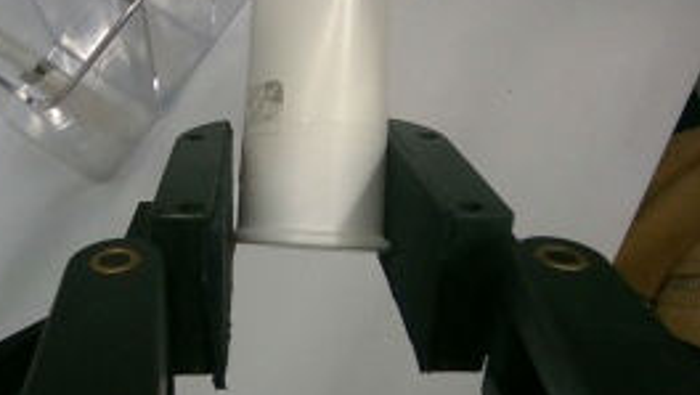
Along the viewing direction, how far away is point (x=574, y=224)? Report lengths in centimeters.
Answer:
29.7
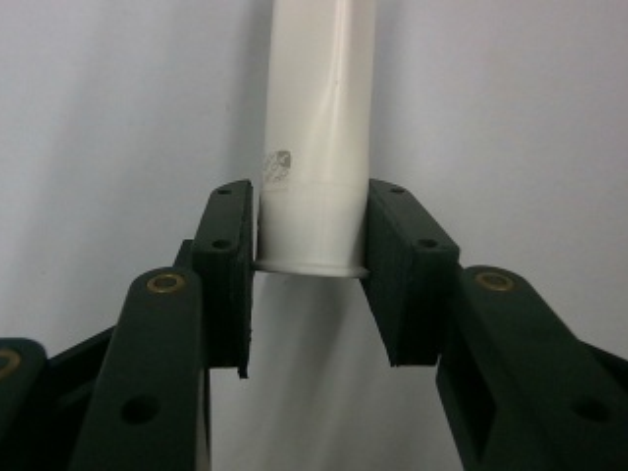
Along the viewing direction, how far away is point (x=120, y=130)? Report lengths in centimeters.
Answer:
12.3
